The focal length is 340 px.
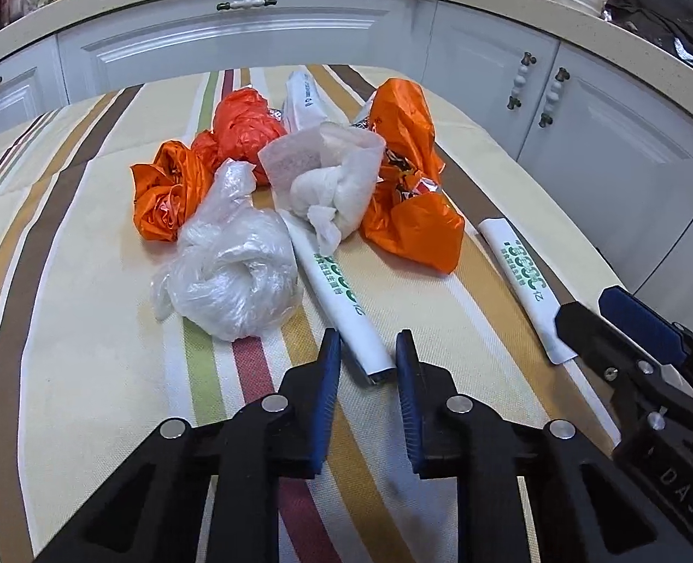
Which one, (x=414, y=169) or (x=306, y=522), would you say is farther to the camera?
(x=414, y=169)

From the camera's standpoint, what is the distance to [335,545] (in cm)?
8.2

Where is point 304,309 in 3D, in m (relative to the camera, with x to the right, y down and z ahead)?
(-0.018, 0.012, 0.141)

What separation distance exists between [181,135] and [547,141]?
57.0 cm

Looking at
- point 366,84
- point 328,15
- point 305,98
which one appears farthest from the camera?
point 328,15

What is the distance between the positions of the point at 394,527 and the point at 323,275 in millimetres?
97

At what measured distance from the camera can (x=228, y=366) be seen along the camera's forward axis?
0.121 metres

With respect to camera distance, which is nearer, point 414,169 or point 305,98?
point 414,169

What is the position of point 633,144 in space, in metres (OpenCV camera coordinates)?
(0.432, -0.200, 0.340)

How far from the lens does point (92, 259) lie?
14.6cm

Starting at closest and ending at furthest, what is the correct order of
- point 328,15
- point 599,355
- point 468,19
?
point 599,355 < point 468,19 < point 328,15

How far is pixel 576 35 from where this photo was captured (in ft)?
1.043

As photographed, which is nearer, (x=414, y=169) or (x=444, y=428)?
(x=444, y=428)

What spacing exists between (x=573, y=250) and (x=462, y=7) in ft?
2.106

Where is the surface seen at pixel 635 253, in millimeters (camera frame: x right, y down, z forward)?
(466, -36, 396)

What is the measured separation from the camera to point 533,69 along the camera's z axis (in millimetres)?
438

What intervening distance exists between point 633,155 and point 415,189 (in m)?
0.475

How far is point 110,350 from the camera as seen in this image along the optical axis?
0.384 feet

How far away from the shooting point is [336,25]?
1.903 feet

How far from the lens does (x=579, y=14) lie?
29.2 cm

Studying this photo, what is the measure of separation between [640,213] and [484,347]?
0.478 meters

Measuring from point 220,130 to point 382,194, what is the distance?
0.101 meters

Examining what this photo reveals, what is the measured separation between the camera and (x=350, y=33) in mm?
606
